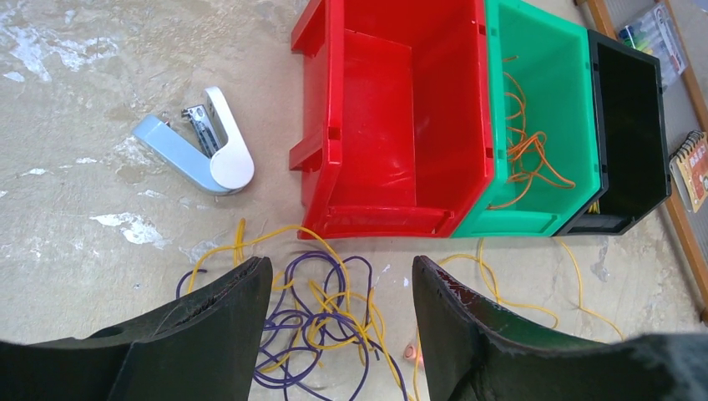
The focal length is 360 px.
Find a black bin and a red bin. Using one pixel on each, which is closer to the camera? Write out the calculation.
Black bin: at (635, 190), depth ≈ 37.1 cm
Red bin: at (391, 156), depth ≈ 29.8 cm
Compare the depths: 29.8 < 37.1
Closer: red bin
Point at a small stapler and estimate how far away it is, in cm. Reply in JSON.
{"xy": [217, 167], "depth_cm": 21.2}
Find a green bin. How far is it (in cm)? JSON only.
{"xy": [534, 37], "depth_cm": 30.3}
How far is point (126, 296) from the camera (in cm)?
20.8
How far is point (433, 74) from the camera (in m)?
0.289
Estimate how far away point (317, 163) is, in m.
0.220
